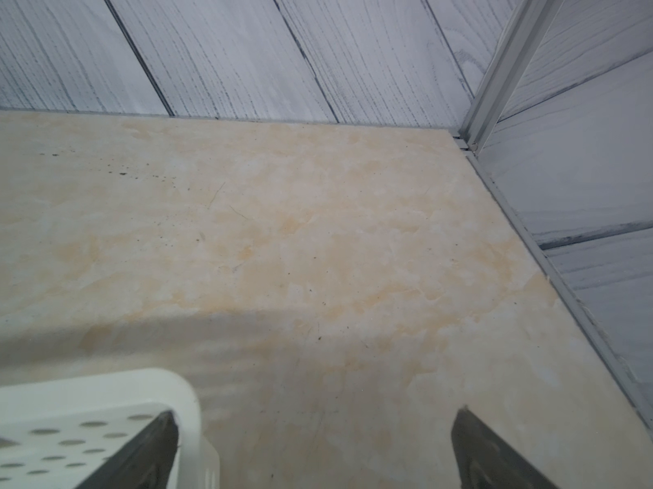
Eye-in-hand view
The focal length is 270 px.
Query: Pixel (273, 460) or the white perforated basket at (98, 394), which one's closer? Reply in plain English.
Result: Of the white perforated basket at (98, 394) and pixel (273, 460), the lower depth value goes to the white perforated basket at (98, 394).
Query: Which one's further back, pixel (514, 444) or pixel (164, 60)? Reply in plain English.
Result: For pixel (514, 444) versus pixel (164, 60), the deeper object is pixel (164, 60).
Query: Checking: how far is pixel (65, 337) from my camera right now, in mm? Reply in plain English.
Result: Looking through the camera, pixel (65, 337) is about 165mm away.
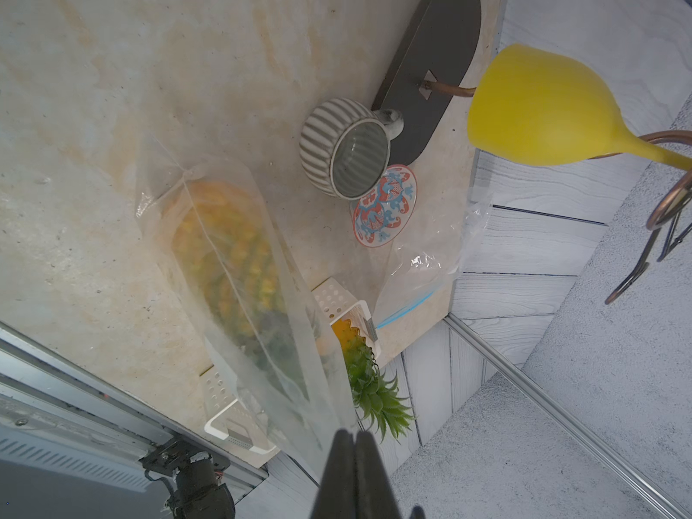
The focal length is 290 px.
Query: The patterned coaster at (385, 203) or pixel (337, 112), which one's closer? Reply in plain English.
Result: Of pixel (337, 112) and the patterned coaster at (385, 203), the lower depth value goes to pixel (337, 112).
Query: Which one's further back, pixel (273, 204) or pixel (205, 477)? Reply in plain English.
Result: For pixel (273, 204) versus pixel (205, 477), the deeper object is pixel (205, 477).
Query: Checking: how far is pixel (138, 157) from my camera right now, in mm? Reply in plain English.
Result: Looking through the camera, pixel (138, 157) is about 278mm away.
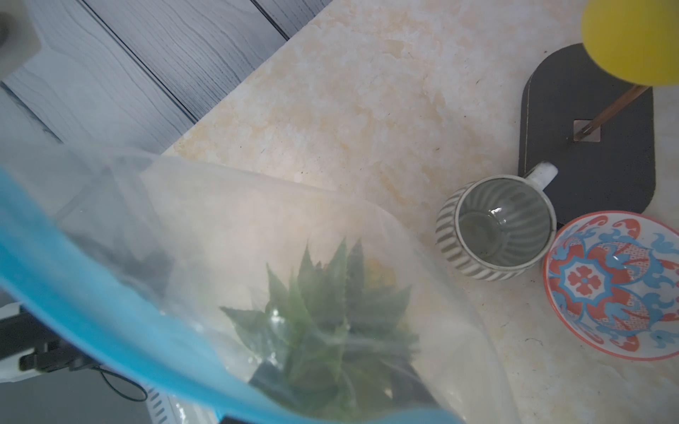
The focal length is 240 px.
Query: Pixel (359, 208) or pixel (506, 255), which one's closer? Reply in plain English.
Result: Of pixel (506, 255) and pixel (359, 208), the lower depth value goes to pixel (506, 255).
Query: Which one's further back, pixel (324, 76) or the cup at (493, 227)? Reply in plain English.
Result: For pixel (324, 76) versus the cup at (493, 227), the deeper object is pixel (324, 76).
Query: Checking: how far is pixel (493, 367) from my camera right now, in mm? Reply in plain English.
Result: Looking through the camera, pixel (493, 367) is about 263mm away.
